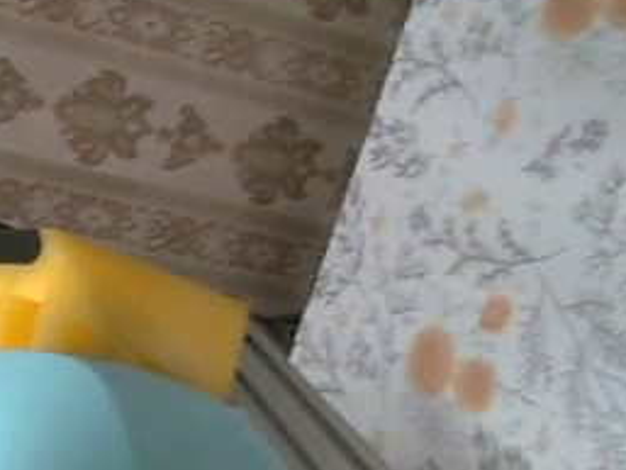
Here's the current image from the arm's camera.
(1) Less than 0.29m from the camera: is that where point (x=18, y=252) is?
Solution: Yes
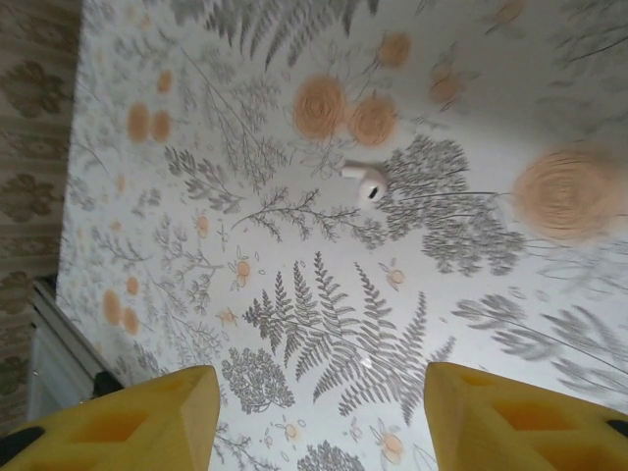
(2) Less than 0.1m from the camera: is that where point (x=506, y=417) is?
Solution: Yes
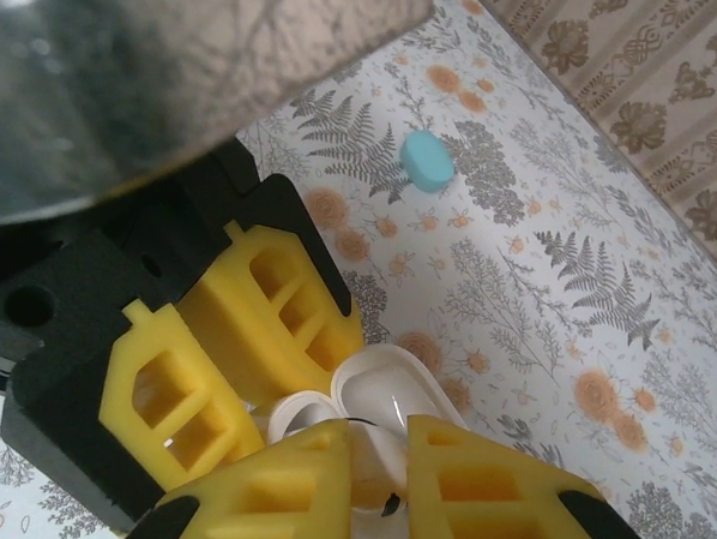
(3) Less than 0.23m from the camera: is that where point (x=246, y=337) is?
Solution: Yes
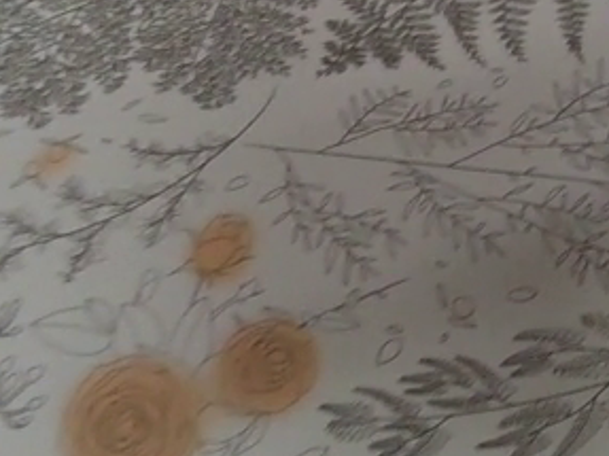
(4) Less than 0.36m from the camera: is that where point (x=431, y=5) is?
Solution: Yes
